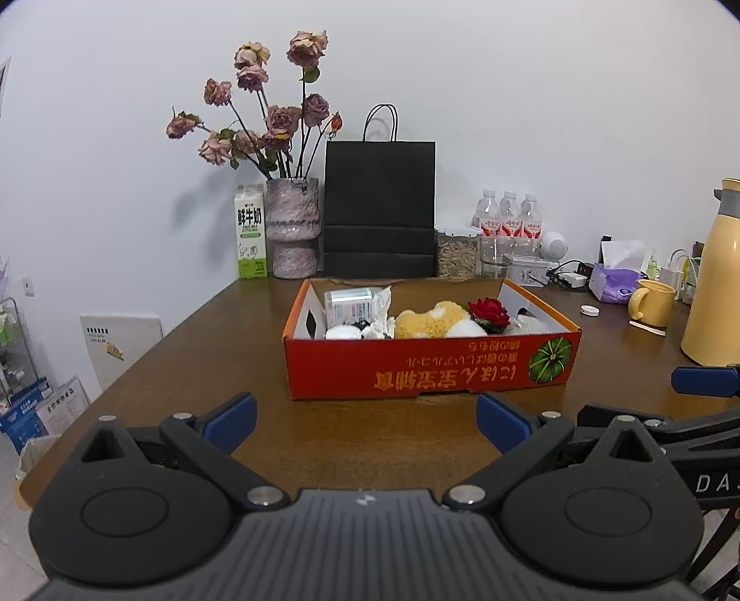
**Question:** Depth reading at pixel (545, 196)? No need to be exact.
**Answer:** 84 centimeters

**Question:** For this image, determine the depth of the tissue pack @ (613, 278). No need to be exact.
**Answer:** 66 centimeters

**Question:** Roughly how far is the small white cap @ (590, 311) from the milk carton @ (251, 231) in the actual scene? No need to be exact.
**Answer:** 79 centimeters

